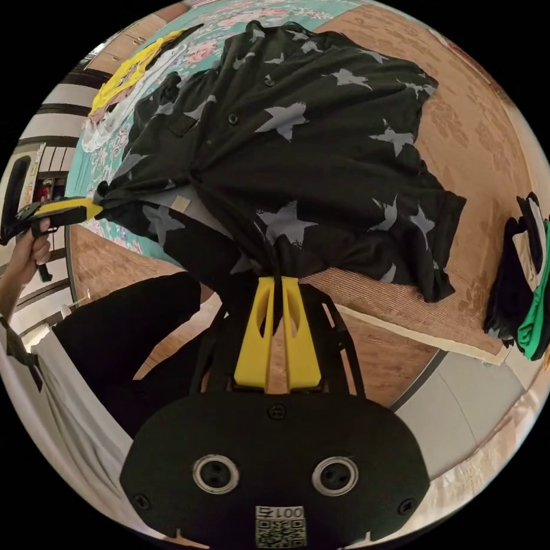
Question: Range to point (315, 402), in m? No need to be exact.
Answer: 0.04

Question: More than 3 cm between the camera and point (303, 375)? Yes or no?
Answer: yes

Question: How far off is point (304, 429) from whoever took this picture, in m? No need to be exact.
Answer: 0.04

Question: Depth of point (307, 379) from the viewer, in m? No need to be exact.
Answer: 0.06

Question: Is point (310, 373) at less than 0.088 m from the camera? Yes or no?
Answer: yes

